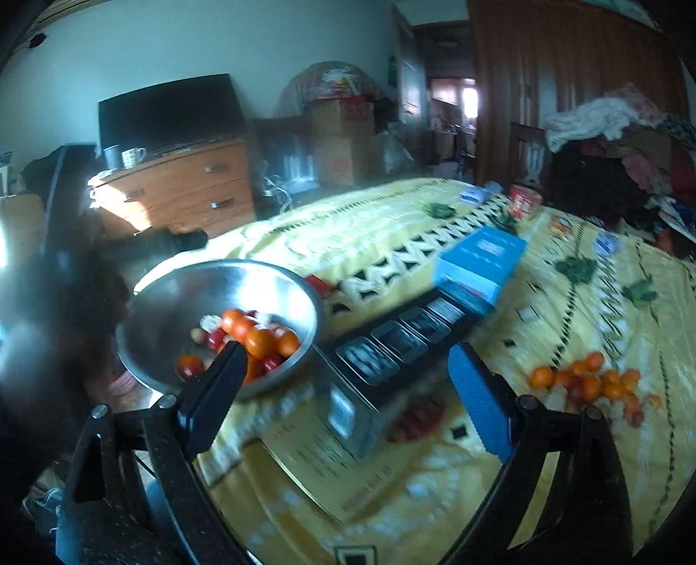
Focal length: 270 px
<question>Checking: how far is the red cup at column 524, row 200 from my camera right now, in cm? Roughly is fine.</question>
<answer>78 centimetres</answer>
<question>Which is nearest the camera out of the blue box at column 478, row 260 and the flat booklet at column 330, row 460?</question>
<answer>the flat booklet</answer>
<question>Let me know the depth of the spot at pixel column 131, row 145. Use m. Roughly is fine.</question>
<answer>0.84 metres</answer>
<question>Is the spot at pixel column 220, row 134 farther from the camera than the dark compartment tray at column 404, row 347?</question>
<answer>yep</answer>
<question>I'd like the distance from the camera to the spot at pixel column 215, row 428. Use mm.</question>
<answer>73 millimetres</answer>
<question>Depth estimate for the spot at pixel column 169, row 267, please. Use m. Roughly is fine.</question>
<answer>0.56 metres</answer>
